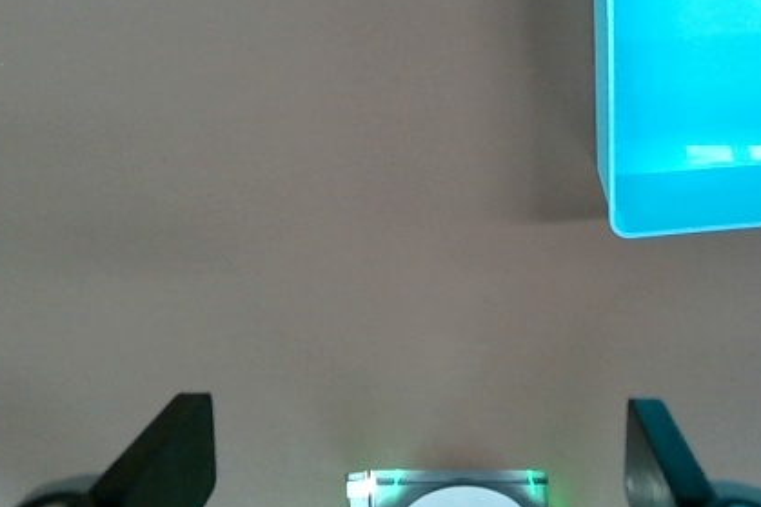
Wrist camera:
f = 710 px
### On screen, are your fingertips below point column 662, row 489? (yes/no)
No

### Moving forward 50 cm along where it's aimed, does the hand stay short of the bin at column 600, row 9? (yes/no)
No

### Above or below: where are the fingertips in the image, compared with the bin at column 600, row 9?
Below

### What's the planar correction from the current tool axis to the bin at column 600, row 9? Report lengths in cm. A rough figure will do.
10 cm right / 12 cm up

